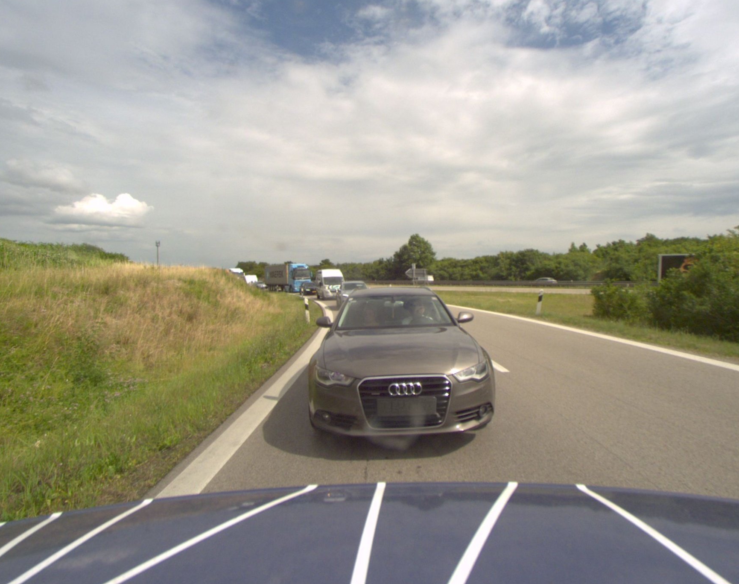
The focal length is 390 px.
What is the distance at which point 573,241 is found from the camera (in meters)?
73.0

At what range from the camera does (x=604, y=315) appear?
2127 centimetres

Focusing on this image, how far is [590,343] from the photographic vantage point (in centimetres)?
945

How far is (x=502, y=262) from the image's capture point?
75.2 metres

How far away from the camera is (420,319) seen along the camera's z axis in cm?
563

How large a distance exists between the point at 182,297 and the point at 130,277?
2.23 meters

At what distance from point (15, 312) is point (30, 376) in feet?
7.60

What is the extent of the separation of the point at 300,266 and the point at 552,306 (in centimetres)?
3307

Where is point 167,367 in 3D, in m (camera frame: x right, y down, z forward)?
(-4.79, 1.77, 9.42)

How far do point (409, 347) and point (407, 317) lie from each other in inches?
94.7

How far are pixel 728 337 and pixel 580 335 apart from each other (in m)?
5.81

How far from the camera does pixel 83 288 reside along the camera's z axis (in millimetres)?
12183

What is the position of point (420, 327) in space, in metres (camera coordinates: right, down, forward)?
(0.76, 0.52, 5.66)

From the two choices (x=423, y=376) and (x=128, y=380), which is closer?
(x=423, y=376)

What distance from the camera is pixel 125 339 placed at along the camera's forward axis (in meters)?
9.95

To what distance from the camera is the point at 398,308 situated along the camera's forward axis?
5157 mm

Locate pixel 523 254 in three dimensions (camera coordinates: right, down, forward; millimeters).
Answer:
(29880, -7173, 73826)

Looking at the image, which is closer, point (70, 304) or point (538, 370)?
point (538, 370)

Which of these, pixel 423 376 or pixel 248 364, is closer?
pixel 423 376

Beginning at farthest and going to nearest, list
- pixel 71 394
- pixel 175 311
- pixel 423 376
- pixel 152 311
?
pixel 175 311 > pixel 152 311 > pixel 71 394 > pixel 423 376

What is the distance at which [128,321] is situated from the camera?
10866 millimetres

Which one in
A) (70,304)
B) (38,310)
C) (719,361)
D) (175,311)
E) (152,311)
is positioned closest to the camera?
(719,361)

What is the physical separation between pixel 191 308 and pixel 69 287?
12.6 ft
